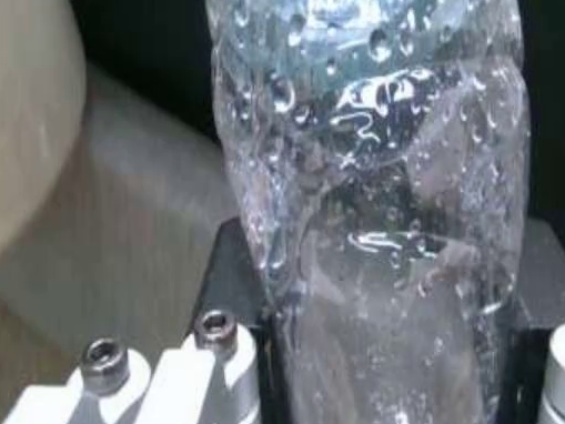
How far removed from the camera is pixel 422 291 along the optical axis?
3.37 inches

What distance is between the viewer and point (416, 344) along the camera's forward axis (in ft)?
0.284

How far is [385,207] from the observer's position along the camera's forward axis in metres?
0.084

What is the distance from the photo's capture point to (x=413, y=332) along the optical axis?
8.6 centimetres

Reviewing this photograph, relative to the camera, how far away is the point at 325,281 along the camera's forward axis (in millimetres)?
88

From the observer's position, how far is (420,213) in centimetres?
8.4

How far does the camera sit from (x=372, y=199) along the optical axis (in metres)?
0.085

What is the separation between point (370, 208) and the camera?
0.085 metres
